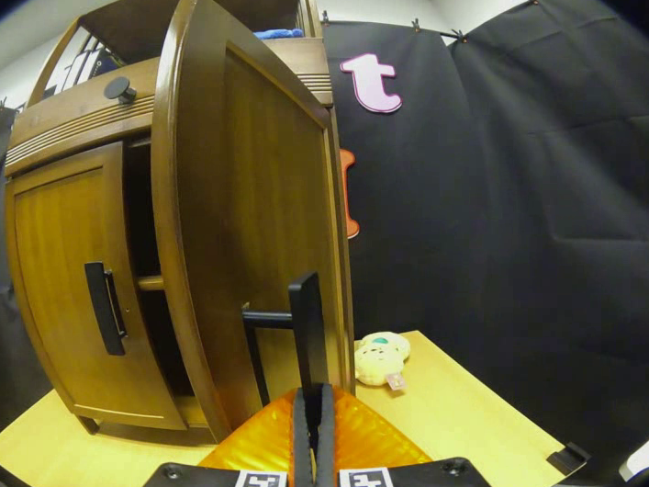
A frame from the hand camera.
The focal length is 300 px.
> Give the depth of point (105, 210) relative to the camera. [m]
0.330 m
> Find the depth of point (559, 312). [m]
0.691 m
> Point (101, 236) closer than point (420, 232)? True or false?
true
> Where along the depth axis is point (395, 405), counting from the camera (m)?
0.585 m
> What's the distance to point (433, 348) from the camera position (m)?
0.880 m
